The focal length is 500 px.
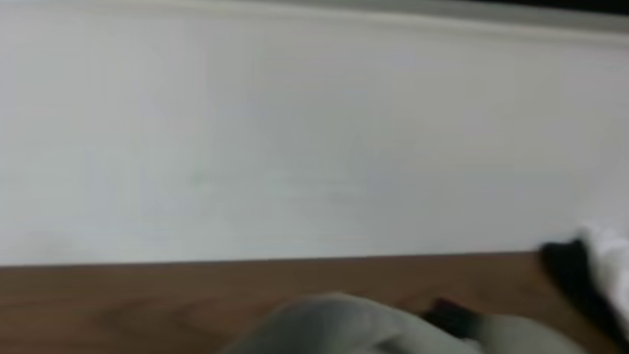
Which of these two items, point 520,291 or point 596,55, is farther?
point 520,291

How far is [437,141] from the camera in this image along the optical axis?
0.69 meters

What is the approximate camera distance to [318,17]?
549 mm

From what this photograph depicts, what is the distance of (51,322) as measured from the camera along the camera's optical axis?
56.8 centimetres

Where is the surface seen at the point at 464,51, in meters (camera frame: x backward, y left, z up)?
(-0.619, -0.177, 0.150)

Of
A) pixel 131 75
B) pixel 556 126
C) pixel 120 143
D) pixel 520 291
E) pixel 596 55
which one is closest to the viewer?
pixel 131 75

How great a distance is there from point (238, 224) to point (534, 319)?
1.474 feet

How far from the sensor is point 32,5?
1.534 ft

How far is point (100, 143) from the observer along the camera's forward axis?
564mm

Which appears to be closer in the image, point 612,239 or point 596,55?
point 596,55

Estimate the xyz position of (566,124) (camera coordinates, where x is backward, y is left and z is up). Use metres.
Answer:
(-0.729, -0.350, 0.072)

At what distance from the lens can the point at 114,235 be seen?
641 mm

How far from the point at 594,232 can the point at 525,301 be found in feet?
0.63

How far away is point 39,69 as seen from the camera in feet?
1.65

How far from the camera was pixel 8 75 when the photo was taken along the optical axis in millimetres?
496

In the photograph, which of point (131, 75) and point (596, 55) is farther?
point (596, 55)

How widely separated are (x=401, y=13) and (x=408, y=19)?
0.036 ft

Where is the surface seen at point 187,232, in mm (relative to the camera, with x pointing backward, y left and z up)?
(-668, 174, -76)

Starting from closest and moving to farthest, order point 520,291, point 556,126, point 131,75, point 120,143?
point 131,75 < point 120,143 < point 556,126 < point 520,291

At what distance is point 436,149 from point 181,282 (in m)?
0.39

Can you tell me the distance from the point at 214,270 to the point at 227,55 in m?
0.31

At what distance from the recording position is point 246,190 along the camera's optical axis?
2.146 feet

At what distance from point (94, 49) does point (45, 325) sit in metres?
0.33
